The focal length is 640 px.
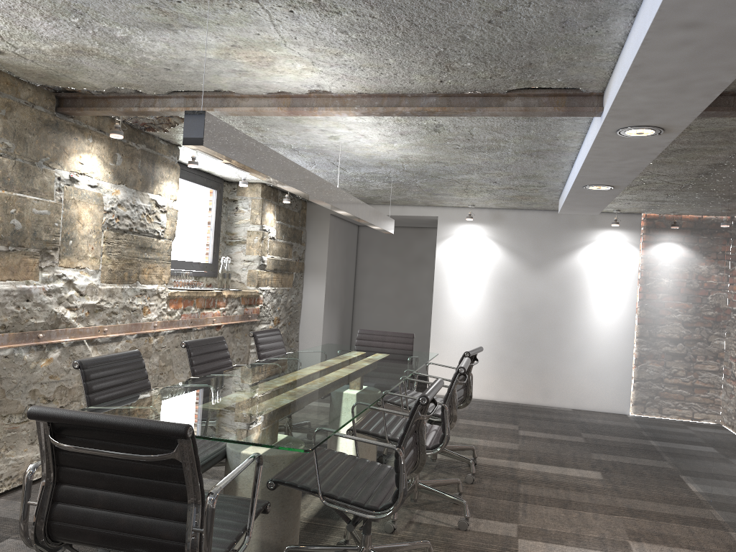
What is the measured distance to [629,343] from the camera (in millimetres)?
6799

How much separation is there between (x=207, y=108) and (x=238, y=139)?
1161 mm

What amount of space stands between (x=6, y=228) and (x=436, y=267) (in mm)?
4851

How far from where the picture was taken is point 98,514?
1.76m

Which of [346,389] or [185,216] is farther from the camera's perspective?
[185,216]

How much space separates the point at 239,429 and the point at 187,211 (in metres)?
3.92

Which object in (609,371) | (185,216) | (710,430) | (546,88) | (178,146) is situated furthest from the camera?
(609,371)

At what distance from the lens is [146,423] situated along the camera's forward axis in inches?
64.3

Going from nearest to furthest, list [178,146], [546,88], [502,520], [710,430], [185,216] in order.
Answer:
[546,88], [502,520], [710,430], [178,146], [185,216]

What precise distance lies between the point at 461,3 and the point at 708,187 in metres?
3.09

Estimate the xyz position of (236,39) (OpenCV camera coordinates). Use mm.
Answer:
(-517, -934, 2515)

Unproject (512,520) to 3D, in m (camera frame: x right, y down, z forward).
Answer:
(0.78, 1.31, 3.42)

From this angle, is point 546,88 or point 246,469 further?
point 546,88

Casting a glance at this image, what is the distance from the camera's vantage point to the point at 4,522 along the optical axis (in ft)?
9.73

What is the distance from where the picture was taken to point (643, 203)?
6098mm

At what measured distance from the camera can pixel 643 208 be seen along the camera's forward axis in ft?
21.0

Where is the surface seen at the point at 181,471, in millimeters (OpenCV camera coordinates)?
(-497, 520, 1697)

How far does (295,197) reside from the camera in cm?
721

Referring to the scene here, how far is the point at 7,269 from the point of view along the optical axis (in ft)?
10.6

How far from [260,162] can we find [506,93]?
4.07ft

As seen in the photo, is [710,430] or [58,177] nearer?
[58,177]

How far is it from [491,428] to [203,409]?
150 inches

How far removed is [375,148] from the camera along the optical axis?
4386mm
